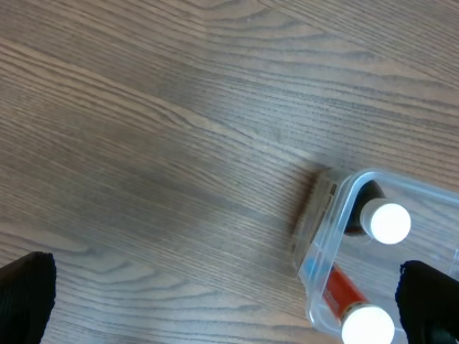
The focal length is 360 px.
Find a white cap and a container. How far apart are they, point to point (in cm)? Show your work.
White cap: at (367, 322), depth ~ 22.9 cm
Container: at (456, 218), depth ~ 37.8 cm
Difference in the image plane ~ 15.8 cm
Depth difference = 37.8 - 22.9 = 14.9 cm
Distance = sqrt(difference in the image plane**2 + depth difference**2) = sqrt(15.8**2 + 14.9**2) = 21.7 cm
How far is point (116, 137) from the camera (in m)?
0.348
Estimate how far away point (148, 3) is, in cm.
34.2
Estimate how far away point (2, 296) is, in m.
0.074
